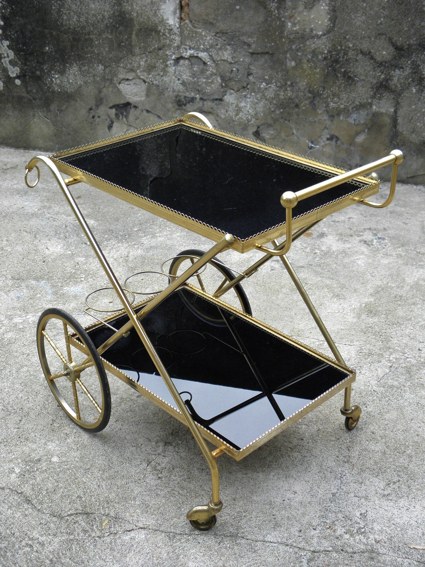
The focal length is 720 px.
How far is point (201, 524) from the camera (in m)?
1.516
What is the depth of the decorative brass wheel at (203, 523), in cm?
152.4
